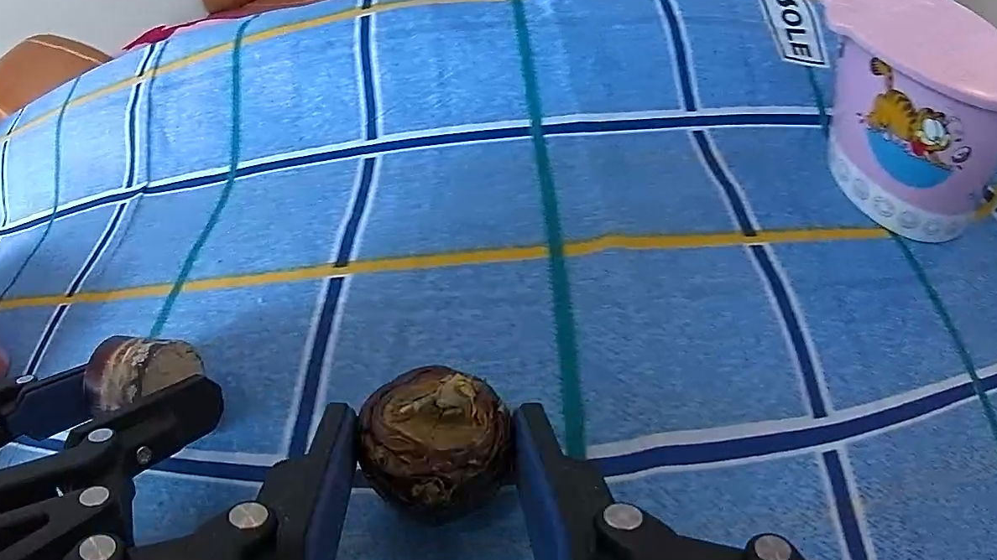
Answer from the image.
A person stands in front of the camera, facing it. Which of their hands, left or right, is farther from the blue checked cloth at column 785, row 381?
Right.
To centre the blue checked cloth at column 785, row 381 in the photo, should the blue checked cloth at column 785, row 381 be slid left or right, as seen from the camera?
Left.
